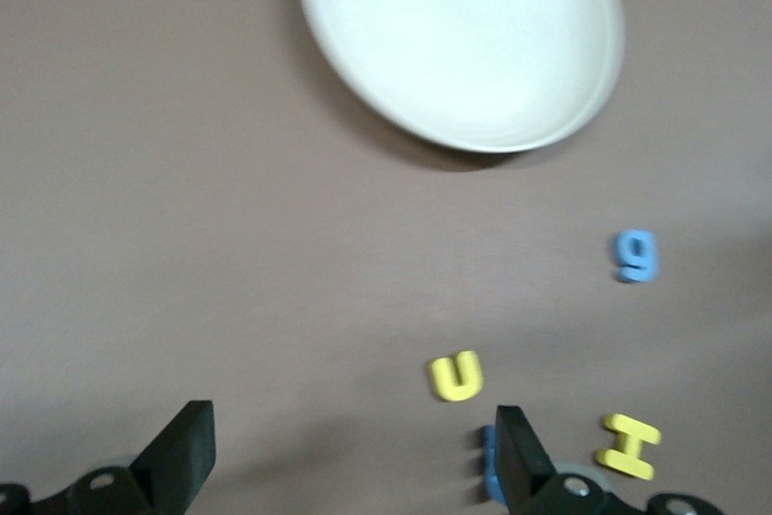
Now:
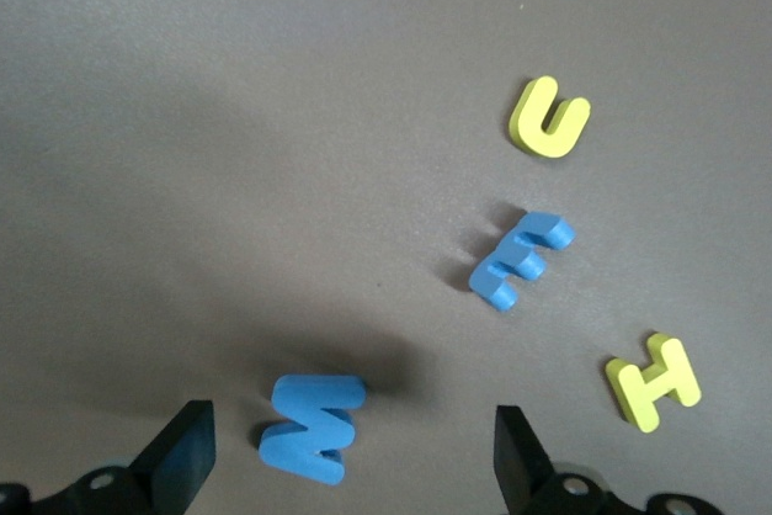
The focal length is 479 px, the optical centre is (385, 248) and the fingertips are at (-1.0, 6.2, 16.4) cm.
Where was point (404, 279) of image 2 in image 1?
out of view
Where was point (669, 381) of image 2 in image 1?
[635, 441]
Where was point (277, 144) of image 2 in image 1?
out of view
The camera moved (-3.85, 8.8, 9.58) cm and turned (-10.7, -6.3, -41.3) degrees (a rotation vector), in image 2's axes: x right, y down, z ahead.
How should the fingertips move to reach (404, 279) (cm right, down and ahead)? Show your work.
Same point in image 1: out of view, so can't triangulate
Estimated depth: about 17.0 cm
Right of the camera = (x - centre x) * depth / focal length = (404 - 385) * 17.0 / 479 = 0.7 cm
Down from the camera = (y - centre y) * depth / focal length = (279 - 248) * 17.0 / 479 = 1.1 cm
From the fingertips = (right, down, depth) - fingertips = (0.7, 1.1, 17.0) - (-1.0, 6.2, 16.4) = (1.7, -5.1, 0.6) cm
Would closing now pinch that exact spot? no
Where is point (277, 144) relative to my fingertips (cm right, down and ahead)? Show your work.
Same point in image 1: out of view, so can't triangulate
Estimated depth: about 15.6 cm
Right of the camera = (x - centre x) * depth / focal length = (277 - 385) * 15.6 / 479 = -3.5 cm
Down from the camera = (y - centre y) * depth / focal length = (144 - 248) * 15.6 / 479 = -3.4 cm
From the fingertips = (right, down, depth) - fingertips = (-3.5, -3.4, 15.6) - (-1.0, 6.2, 16.4) = (-2.5, -9.6, -0.8) cm
Would closing now pinch that exact spot? no
